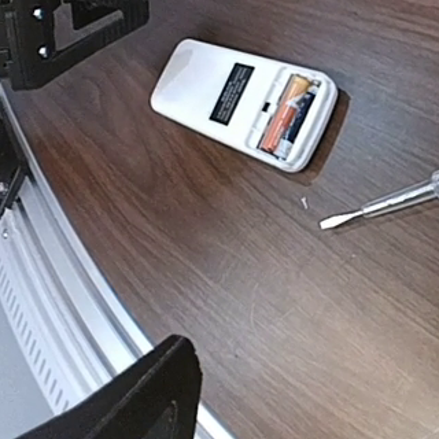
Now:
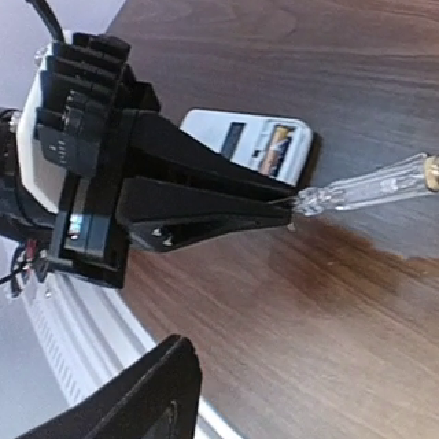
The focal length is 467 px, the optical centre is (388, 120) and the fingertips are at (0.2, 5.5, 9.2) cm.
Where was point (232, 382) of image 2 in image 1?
[222, 374]
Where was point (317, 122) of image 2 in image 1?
[343, 77]
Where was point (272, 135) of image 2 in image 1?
[287, 86]
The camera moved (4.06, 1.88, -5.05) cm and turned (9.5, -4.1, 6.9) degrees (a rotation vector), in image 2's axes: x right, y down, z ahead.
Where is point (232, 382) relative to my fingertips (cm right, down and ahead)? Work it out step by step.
In image 1: (222, 374)
Lens distortion: large, but it mostly cancels out here
Corrected for the turn = (222, 374) rotated by (-9.5, 4.1, -6.9) degrees = (281, 497)
Disparity in y = 497 - 382 = 115 px
Pixels from centre = 497 - 120 = 377 px
Depth = (focal length · move down - pixels from centre · move ahead) / disparity = (467 · 1.88 - 377 · (-5.05)) / 115 = (877.96 - (-1903.85)) / 115 = 2781.81 / 115 = 24.2 cm
Right of the camera ≈ -9.5 cm
Down from the camera ≈ 15.9 cm
From the fingertips = (right, down, depth) - fingertips = (-9.5, 15.9, 24.2) - (0.2, 5.5, 9.2) = (-9.7, 10.4, 15.0) cm
If I closed now, would that point be between the fingertips? no
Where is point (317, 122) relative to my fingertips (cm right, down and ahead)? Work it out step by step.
In image 1: (343, 77)
Lens distortion: small
Corrected for the turn = (343, 77) rotated by (-9.5, 4.1, -6.9) degrees = (376, 158)
Disparity in x = 376 - 317 = 59 px
Pixels from centre = 376 - 388 = -12 px
Depth = (focal length · move right - pixels from centre · move ahead) / disparity = (467 · 4.06 - (-12) · (-5.05)) / 59 = (1896.02 - 60.6) / 59 = 1835.42 / 59 = 31.1 cm
Right of the camera = (x - centre x) · depth / focal length = (317 - 388) · 31.1 / 467 = -4.7 cm
Down from the camera = (y - centre y) · depth / focal length = (122 - 120) · 31.1 / 467 = 0.1 cm
From the fingertips = (right, down, depth) - fingertips = (-4.7, 0.1, 31.1) - (0.2, 5.5, 9.2) = (-4.9, -5.4, 21.9) cm
If I closed now, would that point be between the fingertips? no
